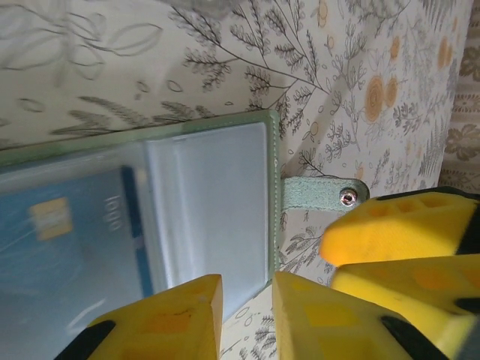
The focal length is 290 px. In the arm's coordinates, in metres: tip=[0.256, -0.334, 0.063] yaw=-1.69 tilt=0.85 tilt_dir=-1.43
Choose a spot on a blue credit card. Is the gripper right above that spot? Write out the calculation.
Blue credit card: pixel (68, 240)
Where the gripper would land: (178, 250)
Gap right in the picture ≈ -0.039 m
Gap up in the picture ≈ 0.020 m
Picture right, in the arm's axes = (cos(yaw), sin(yaw)) = (cos(-1.69), sin(-1.69)) = (-0.119, -0.993)
Picture up, in the arm's axes = (-sin(yaw), cos(yaw)) = (0.993, -0.119)
Move = gap right · picture right + gap up · picture up = -0.039 · (-0.119, -0.993) + 0.020 · (0.993, -0.119) = (0.025, 0.036) m
Goal = tip + move = (0.256, -0.334) + (0.025, 0.036) = (0.281, -0.298) m
Length of the move = √(0.025² + 0.036²) = 0.044 m
Lined up (within 0.02 m)? 0.044 ≥ 0.02, so no
